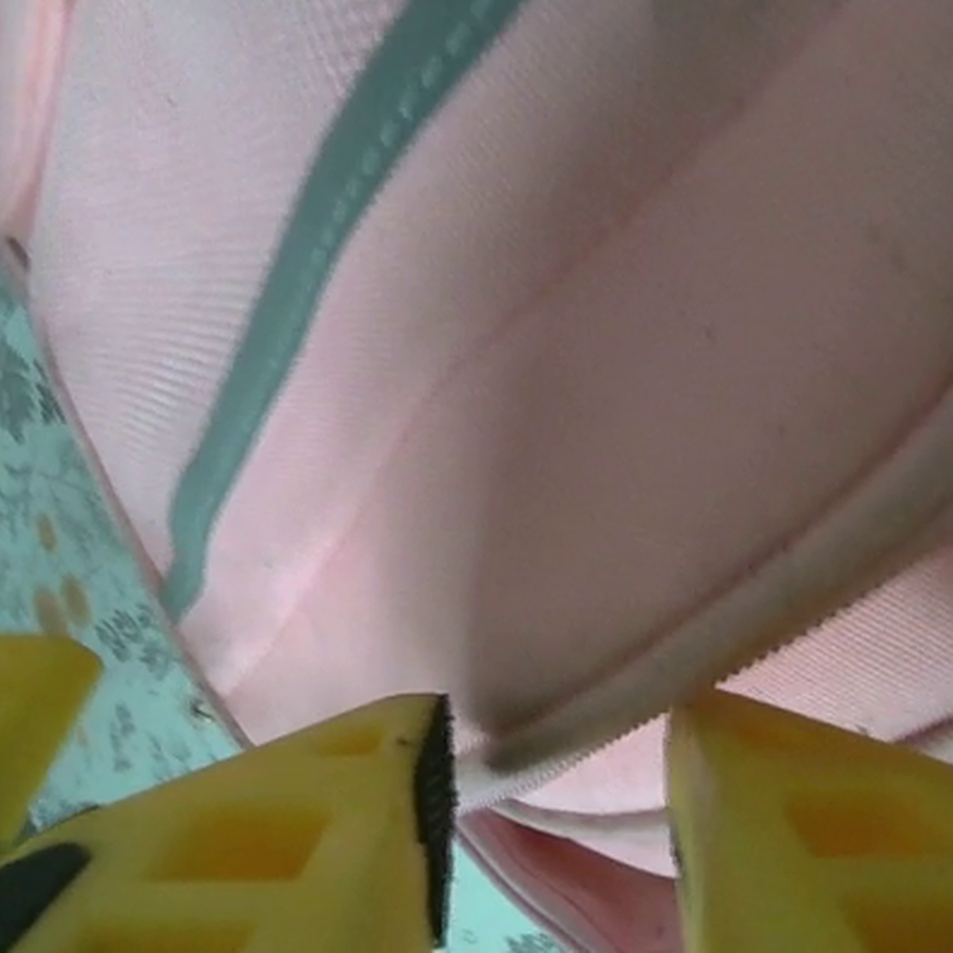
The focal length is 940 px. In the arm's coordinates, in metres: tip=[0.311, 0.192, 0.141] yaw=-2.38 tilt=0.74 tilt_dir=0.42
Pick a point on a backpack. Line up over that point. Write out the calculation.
Backpack: at (620, 255)
Where the gripper would land: (556, 733)
Offset right in the image ~ -0.001 m
Offset up in the image ~ 0.047 m
Image right, in the arm's axes = (cos(yaw), sin(yaw)) = (cos(-2.38), sin(-2.38)) = (-0.724, -0.690)
Image up, in the arm's axes = (-sin(yaw), cos(yaw)) = (0.690, -0.724)
Move = offset right * image right + offset up * image up = -0.001 * (-0.724, -0.690) + 0.047 * (0.690, -0.724) = (0.033, -0.033) m
New position = tip + move = (0.311, 0.192) + (0.033, -0.033) = (0.344, 0.159) m
Length of the move = sqrt(0.033**2 + (-0.033)**2) = 0.047 m
Lined up before the move (within 0.02 m)? 0.047 >= 0.02, so no
